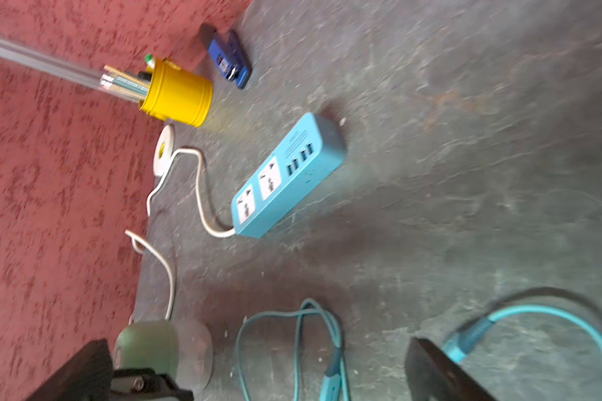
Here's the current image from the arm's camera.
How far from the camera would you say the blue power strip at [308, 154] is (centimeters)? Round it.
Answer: 30 cm.
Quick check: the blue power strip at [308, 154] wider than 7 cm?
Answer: No.
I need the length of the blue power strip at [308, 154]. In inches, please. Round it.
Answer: 6 in.
